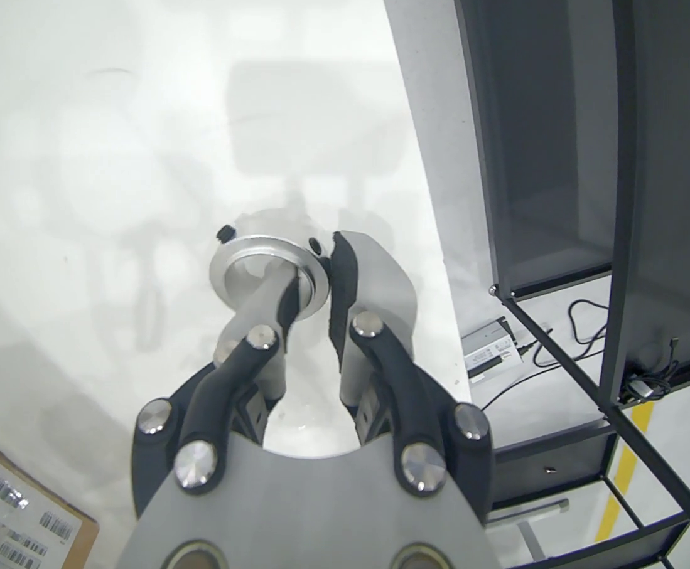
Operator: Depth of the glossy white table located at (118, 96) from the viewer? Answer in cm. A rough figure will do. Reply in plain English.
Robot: Judging by eye, the glossy white table located at (118, 96) is 9 cm from the camera.
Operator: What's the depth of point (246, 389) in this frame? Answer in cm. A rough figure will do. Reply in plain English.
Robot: The depth of point (246, 389) is 8 cm.
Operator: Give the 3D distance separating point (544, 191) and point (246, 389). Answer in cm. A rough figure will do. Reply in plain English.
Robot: Point (246, 389) lies at a distance from point (544, 191) of about 86 cm.
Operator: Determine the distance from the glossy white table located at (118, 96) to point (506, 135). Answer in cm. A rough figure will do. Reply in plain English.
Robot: The actual distance between the glossy white table located at (118, 96) and point (506, 135) is close to 77 cm.
